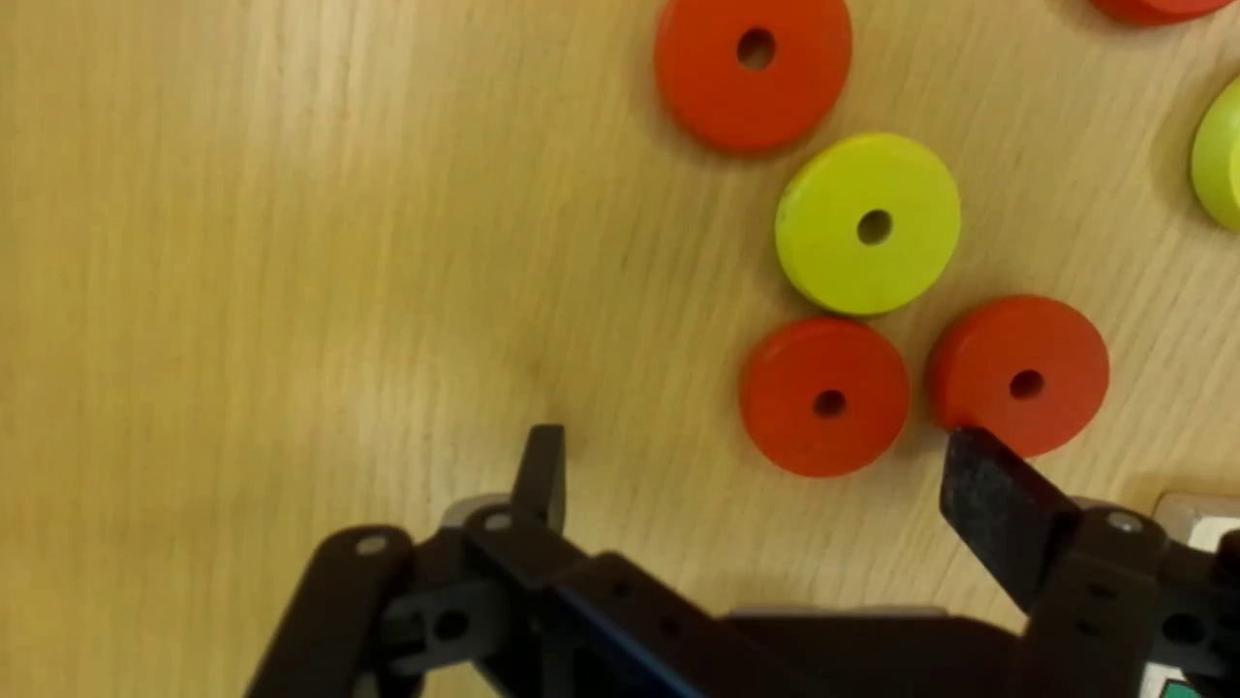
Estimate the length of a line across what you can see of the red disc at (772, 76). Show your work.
Actual size ≈ 3.5 cm
Opposite edges: (657, 76), (846, 76)
Size in pixels = 846 − 657 = 189 px
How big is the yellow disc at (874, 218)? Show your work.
Actual size ≈ 3.6 cm
Opposite edges: (801, 292), (936, 157)
Size in pixels = √((936 − 801)² + (292 − 157)²) = 191 px
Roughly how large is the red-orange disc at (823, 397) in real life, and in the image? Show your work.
Actual size ≈ 3.7 cm
Opposite edges: (740, 397), (909, 397)
Size in pixels = 909 − 740 = 169 px
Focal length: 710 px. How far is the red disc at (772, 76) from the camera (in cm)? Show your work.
Distance = focal length × actual size ÷ size in pixels = 710 × 3.5 ÷ 189 = 13.1 cm
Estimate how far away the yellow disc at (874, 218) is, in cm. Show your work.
Distance = focal length × actual size ÷ size in pixels = 710 × 3.6 ÷ 191 = 13.4 cm
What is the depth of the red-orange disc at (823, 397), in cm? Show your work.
Distance = focal length × actual size ÷ size in pixels = 710 × 3.7 ÷ 169 = 15.5 cm
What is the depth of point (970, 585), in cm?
18.4
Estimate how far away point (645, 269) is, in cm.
15.4
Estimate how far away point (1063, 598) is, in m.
0.090
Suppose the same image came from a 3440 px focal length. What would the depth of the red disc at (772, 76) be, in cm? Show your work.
Distance = focal length × actual size ÷ size in pixels = 3440 × 3.5 ÷ 189 = 63.7 cm
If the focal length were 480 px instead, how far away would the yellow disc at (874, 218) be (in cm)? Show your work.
Distance = focal length × actual size ÷ size in pixels = 480 × 3.6 ÷ 191 = 9.0 cm
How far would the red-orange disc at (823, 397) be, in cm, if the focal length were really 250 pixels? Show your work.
Distance = focal length × actual size ÷ size in pixels = 250 × 3.7 ÷ 169 = 5.5 cm
